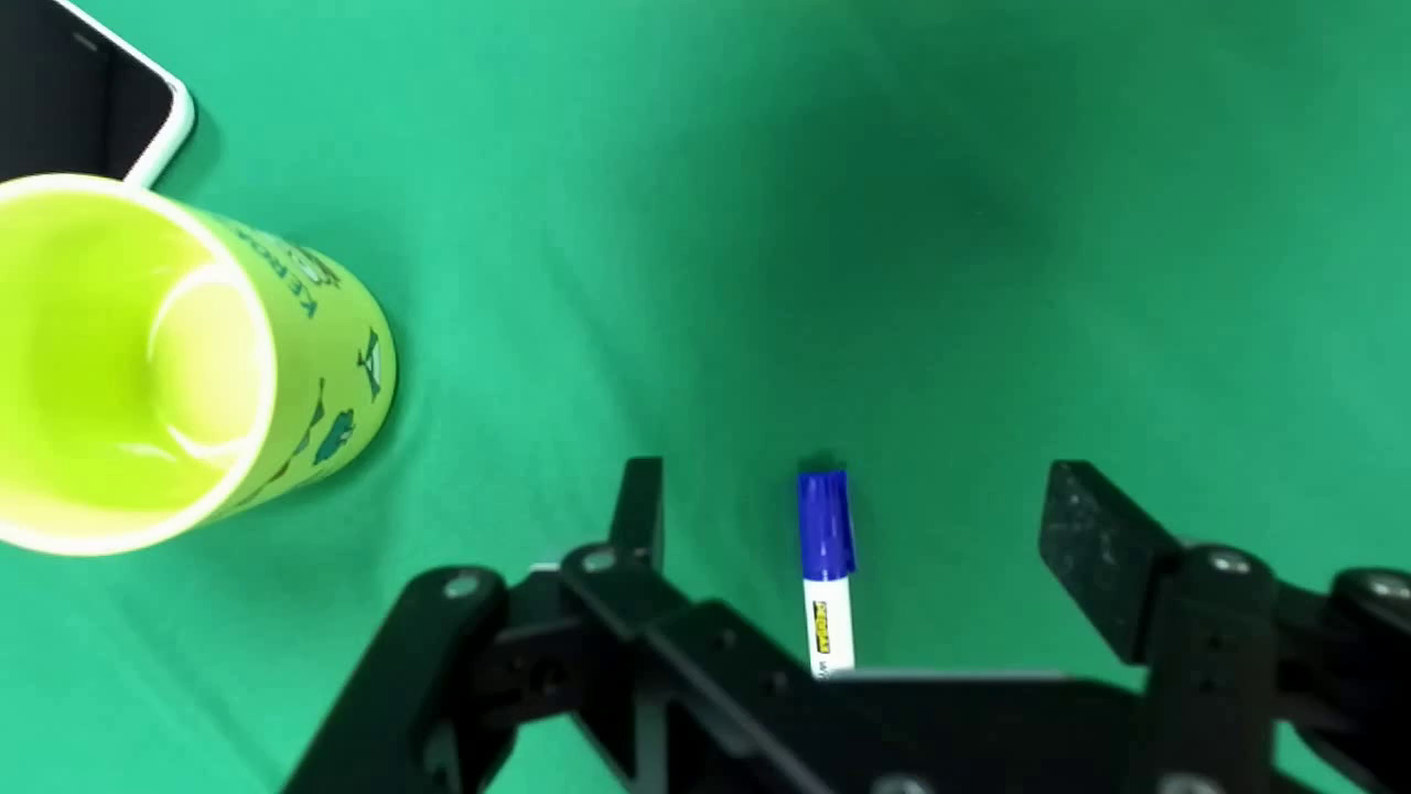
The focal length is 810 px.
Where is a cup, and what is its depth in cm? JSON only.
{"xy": [198, 356], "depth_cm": 26.2}
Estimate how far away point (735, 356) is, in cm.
28.2
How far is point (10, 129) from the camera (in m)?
0.256
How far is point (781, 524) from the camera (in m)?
0.285
